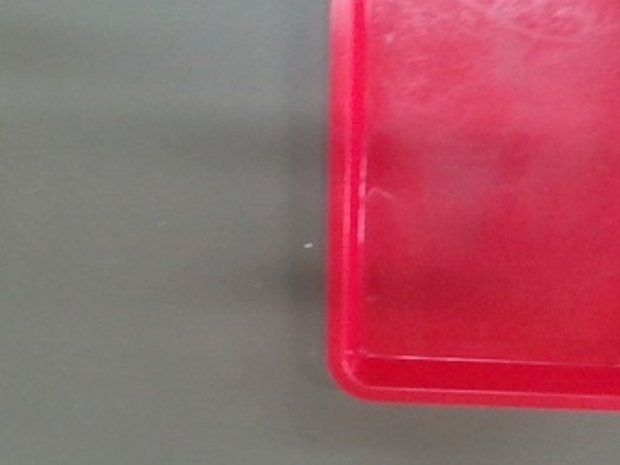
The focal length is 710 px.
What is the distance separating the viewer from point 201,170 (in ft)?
1.736

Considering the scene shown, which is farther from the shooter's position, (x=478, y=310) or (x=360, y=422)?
(x=360, y=422)

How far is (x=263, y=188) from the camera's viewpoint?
528 mm

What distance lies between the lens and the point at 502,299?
53.2 cm

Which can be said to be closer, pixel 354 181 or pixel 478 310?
pixel 354 181

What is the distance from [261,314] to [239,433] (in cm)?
11.2

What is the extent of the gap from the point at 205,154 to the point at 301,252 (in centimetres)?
10.3

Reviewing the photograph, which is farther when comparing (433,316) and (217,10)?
(433,316)

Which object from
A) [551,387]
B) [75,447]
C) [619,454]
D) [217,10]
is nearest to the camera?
[217,10]

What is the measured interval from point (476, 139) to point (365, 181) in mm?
85

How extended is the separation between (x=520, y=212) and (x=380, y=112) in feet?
0.415

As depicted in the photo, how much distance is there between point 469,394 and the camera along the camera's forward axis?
1.732ft

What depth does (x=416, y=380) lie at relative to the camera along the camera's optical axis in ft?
1.763

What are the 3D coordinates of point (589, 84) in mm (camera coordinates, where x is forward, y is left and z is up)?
(482, -193, 102)

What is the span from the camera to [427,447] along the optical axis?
578mm

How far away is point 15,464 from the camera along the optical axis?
2.043 feet

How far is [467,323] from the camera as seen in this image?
1.772 ft

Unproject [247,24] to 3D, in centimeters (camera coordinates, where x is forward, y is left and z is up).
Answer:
(49.5, 4.3, 14.3)

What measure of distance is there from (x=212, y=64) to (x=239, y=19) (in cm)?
3.7

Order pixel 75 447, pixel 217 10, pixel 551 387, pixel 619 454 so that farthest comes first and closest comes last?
1. pixel 75 447
2. pixel 619 454
3. pixel 551 387
4. pixel 217 10

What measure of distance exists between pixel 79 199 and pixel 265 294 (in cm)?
15.9

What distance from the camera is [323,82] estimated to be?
50.1 centimetres

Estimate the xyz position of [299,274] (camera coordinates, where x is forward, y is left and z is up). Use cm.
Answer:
(54.5, 0.7, -3.3)
